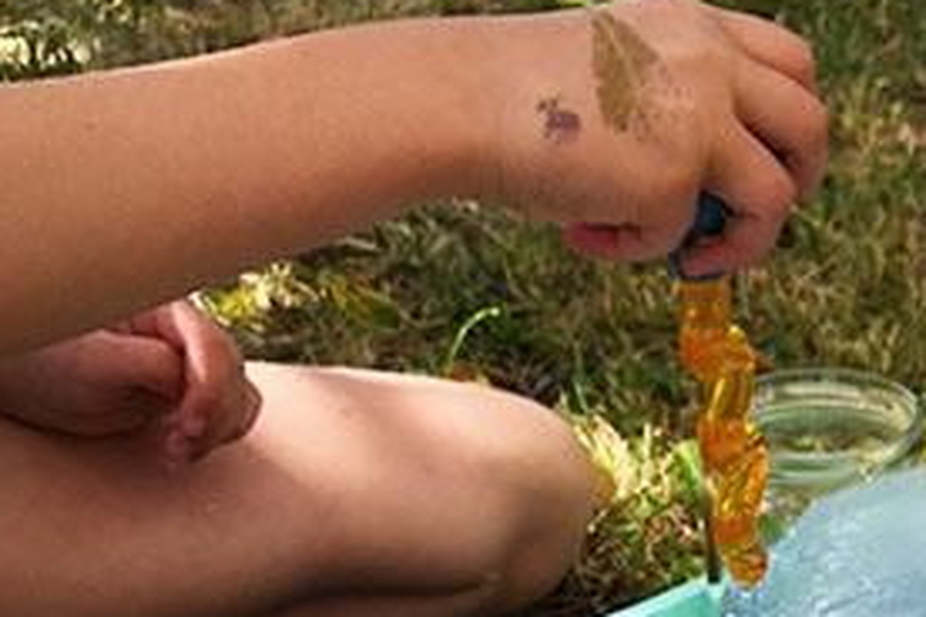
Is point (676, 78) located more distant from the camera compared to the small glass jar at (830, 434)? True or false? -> false
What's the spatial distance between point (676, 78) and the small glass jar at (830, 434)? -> approximately 14.0 in
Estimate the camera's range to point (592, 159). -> approximately 34.7 in
